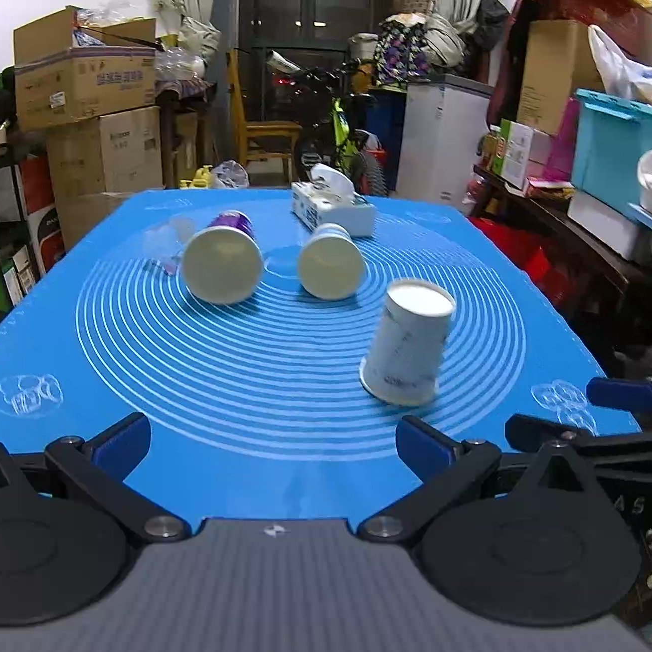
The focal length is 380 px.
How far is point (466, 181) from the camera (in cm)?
139.8
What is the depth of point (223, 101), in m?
1.96
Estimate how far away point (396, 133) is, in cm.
198.0
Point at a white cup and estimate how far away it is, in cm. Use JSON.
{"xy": [398, 370], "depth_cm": 25.5}
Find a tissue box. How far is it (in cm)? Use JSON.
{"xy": [312, 207], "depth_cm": 51.1}
